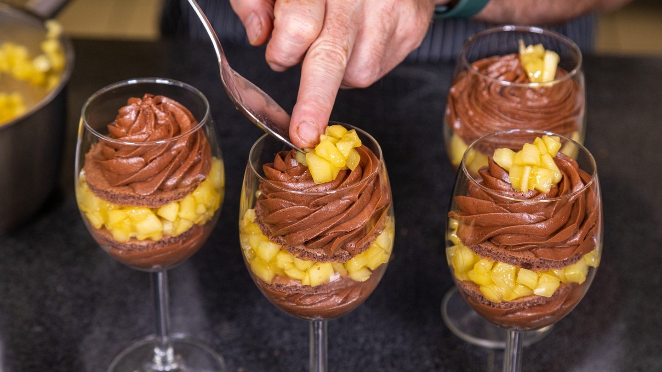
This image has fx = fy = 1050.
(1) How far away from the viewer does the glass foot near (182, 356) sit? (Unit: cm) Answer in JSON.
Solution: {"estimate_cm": 62.1}
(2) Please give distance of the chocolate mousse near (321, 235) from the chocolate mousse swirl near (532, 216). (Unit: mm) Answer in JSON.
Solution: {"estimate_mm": 101}
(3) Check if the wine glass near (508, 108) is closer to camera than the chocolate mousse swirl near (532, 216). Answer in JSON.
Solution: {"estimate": false}
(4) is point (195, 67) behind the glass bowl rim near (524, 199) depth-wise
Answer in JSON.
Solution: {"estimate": true}
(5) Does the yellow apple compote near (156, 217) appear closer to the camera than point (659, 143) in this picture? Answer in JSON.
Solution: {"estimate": true}
